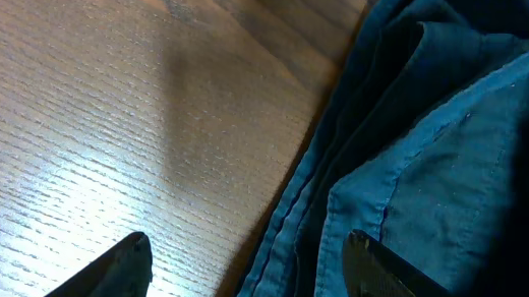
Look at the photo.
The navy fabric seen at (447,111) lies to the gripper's right.
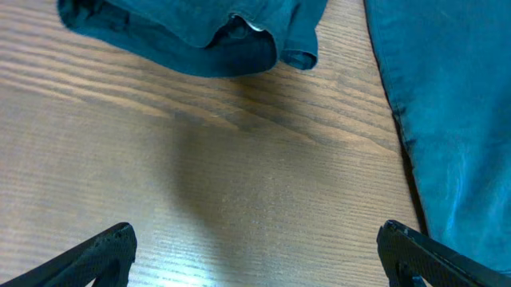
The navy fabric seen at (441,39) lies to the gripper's right.
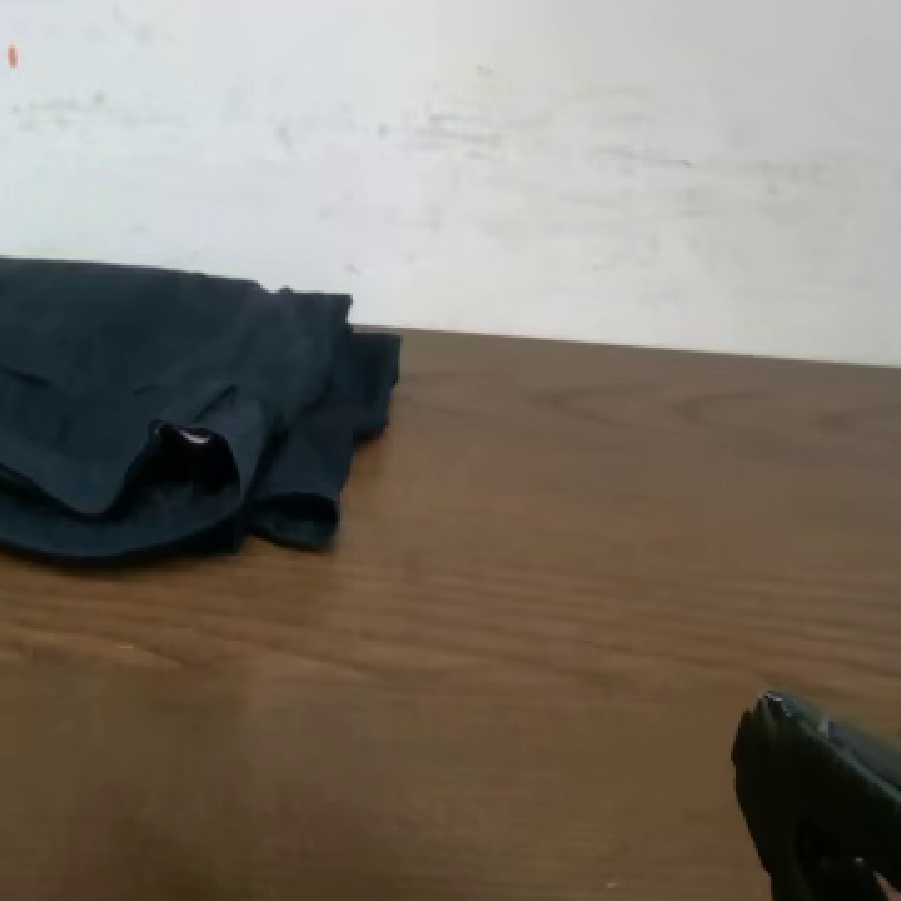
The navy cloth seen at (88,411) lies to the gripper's left.
